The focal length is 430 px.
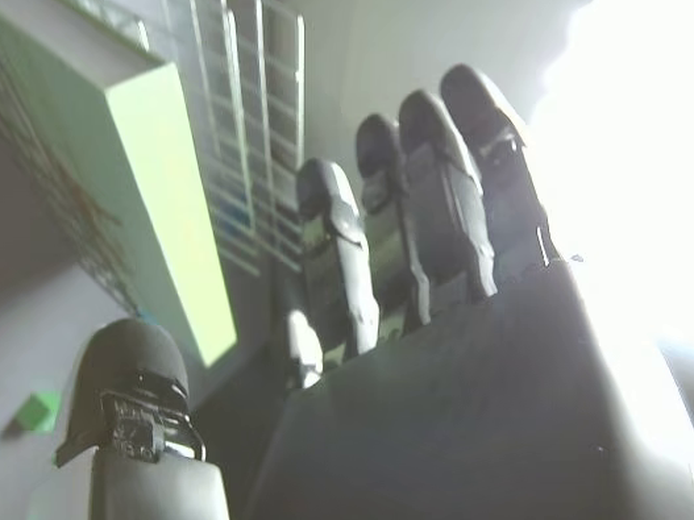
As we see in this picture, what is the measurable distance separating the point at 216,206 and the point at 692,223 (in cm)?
47.8

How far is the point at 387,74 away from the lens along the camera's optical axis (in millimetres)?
409

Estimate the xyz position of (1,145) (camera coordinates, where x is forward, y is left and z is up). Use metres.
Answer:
(0.282, 0.213, 0.071)

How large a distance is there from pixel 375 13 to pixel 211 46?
14.4 centimetres

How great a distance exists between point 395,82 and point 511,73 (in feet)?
0.361

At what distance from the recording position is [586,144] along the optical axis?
14.25 inches

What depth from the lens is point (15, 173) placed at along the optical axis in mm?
299

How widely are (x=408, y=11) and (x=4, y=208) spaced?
33.9cm

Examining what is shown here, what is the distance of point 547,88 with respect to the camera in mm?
347

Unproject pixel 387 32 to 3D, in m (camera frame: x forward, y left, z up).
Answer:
(0.383, -0.037, 0.207)

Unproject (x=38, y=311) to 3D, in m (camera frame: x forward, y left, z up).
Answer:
(0.374, 0.250, -0.042)

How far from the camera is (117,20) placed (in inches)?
11.63

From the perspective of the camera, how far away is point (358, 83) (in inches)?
16.91

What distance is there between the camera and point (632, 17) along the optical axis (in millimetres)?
291

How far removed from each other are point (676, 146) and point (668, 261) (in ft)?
0.440

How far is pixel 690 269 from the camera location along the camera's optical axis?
405 mm

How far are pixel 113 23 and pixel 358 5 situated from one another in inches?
7.79

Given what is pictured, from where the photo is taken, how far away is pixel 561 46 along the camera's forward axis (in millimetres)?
322
